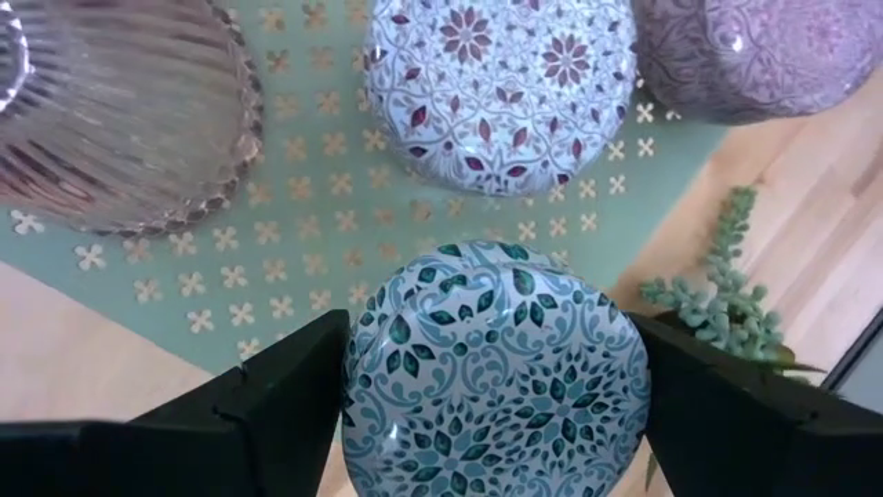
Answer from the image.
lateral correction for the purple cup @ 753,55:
right
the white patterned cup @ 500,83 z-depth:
10 cm
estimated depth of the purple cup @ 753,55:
10 cm
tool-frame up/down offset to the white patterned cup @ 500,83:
6 cm up
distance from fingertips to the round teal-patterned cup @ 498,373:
3 cm
